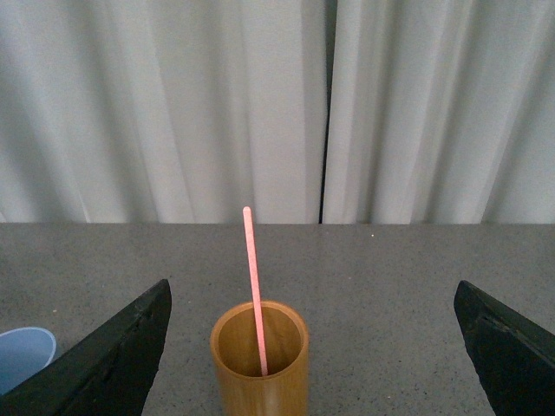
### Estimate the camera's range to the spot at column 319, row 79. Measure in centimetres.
54.7

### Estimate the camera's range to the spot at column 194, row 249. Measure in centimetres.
60.6

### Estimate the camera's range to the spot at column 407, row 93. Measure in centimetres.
55.4

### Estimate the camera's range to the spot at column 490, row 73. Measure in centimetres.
53.8

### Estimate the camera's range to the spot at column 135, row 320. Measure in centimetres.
7.9

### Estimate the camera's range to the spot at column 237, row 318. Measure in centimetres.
30.6

